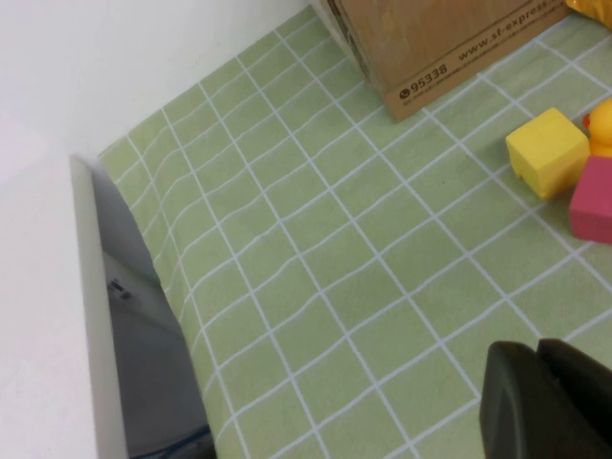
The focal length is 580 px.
Q: which one is more distant the spot at pixel (490, 386) or the spot at pixel (447, 436)
A: spot at pixel (447, 436)
Q: Is the counter at (316, 288) more distant from the camera than 900 mm? Write 1 for yes and 0 for no.
A: 0
Q: Which one's nearer, the spot at pixel (463, 78) or the spot at pixel (447, 280)?
A: spot at pixel (447, 280)
